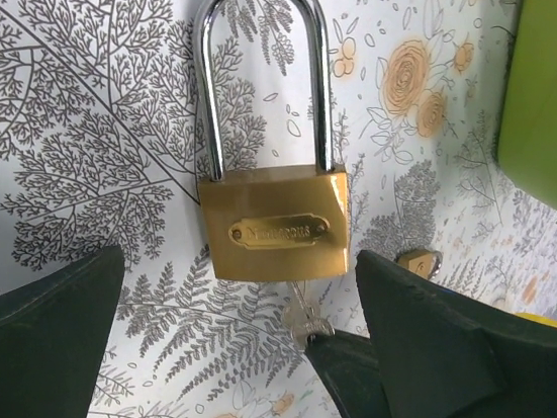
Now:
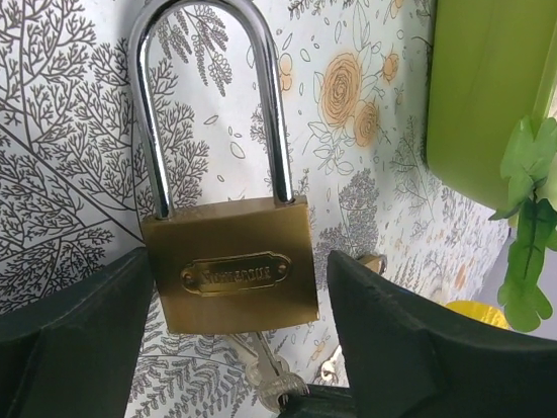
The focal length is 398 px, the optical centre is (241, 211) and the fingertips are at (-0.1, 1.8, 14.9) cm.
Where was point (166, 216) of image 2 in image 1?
[219, 179]
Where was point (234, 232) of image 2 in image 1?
[278, 195]
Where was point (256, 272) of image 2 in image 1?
[297, 231]
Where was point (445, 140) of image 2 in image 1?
[519, 138]
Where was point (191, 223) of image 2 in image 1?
[240, 185]
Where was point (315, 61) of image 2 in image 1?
[380, 46]
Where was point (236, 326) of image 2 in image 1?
[275, 276]
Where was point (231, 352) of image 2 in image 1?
[272, 321]
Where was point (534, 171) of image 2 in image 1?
out of view
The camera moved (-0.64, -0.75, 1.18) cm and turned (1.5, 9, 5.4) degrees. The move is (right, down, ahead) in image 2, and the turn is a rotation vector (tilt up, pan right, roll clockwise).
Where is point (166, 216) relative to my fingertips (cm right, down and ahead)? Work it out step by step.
Match in image 1: (219, 179)
Lens distortion: small
Without the rotation = (219, 179) rotated by (-1.5, -9, -5.4) degrees = (153, 194)
Parallax in y = 194 − 216 = -22 px
Pixels from centre = 194 − 211 = -17 px
Depth = (focal length × move down − pixels from centre × move ahead) / parallax = (398 × (-0.75) − (-17) × 1.18) / (-22) = (-298.5 − (-20.06)) / (-22) = -278.44 / (-22) = 12.7 cm
Right of the camera = (x − centre x) × depth / focal length = (166 − 241) × 12.7 / 398 = -2.4 cm
Down from the camera = (y − centre y) × depth / focal length = (216 − 211) × 12.7 / 398 = 0.2 cm
Offset = (right, down, depth) − fingertips = (-2.4, 0.2, 12.7) − (-0.1, 1.8, 14.9) = (-2.3, -1.6, -2.2) cm
Between the fingers? no
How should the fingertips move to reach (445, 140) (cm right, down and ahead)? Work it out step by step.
Match in image 1: (519, 138)
Lens distortion: small, but the parallax is too slight for a reliable depth
Depth by eye ≈ 29.5 cm
Right of the camera = (x − centre x) × depth / focal length = (445 − 241) × 29.5 / 398 = 15.1 cm
Down from the camera = (y − centre y) × depth / focal length = (140 − 211) × 29.5 / 398 = -5.3 cm
Offset = (right, down, depth) − fingertips = (15.1, -5.3, 29.5) − (-0.1, 1.8, 14.9) = (15.2, -7.1, 14.6) cm
Between the fingers? no
